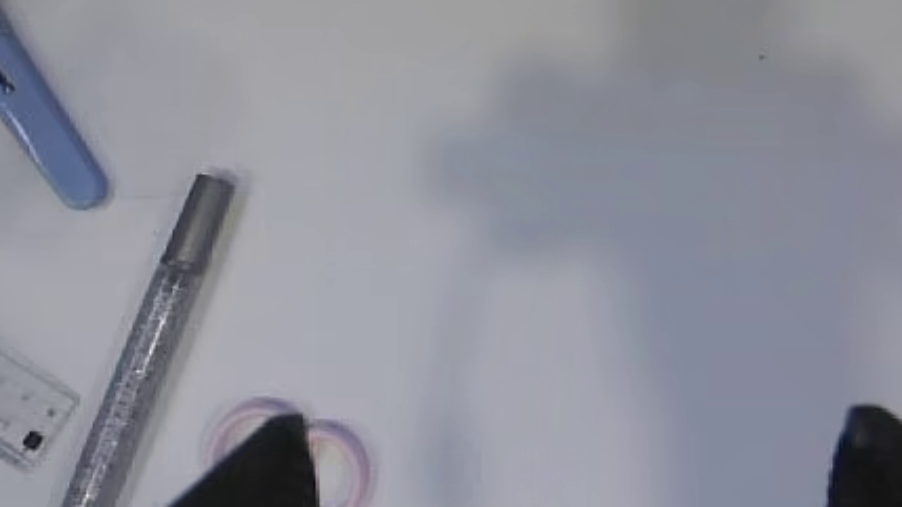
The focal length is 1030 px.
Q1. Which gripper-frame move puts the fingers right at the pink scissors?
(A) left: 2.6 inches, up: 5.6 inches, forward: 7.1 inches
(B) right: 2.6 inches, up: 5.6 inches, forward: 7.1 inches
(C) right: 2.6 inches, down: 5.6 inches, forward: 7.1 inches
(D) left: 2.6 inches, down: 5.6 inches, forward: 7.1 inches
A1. D

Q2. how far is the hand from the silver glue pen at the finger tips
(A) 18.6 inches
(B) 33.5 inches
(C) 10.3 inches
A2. C

